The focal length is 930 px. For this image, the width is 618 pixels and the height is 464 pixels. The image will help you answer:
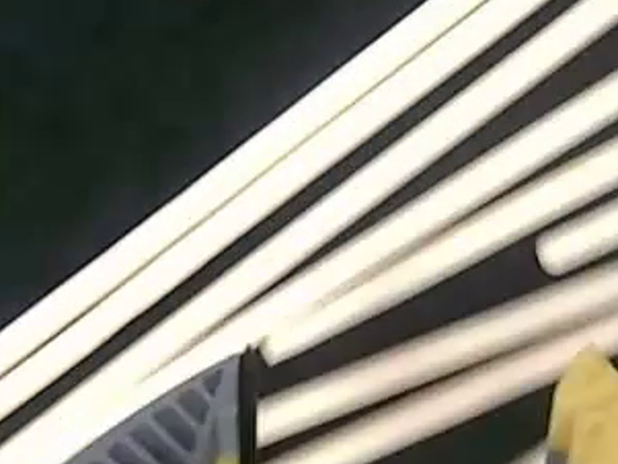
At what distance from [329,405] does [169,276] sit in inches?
1.43

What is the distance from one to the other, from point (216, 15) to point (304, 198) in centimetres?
3.3

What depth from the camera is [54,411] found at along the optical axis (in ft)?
0.534

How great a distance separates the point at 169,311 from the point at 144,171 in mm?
24

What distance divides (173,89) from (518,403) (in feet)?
0.266

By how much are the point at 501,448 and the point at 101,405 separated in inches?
2.82

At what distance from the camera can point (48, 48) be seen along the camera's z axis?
15.3cm

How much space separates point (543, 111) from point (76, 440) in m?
0.099

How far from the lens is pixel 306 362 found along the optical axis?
164 millimetres

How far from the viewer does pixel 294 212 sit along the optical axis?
15.8cm

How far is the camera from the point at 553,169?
15.7 centimetres

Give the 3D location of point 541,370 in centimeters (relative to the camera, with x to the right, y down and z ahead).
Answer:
(4.1, 2.4, 16.4)

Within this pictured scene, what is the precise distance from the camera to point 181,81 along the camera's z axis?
154mm

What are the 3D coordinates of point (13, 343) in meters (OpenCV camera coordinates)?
(-0.051, 0.019, 0.162)

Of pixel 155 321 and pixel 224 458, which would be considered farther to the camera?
pixel 155 321

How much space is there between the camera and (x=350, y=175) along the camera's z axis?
6.17 inches

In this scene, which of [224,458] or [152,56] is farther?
[152,56]

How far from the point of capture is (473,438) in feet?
0.547

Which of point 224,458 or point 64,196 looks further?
point 64,196

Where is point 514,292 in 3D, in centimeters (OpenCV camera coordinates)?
(3.6, 1.0, 16.2)

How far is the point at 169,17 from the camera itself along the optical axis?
152 mm
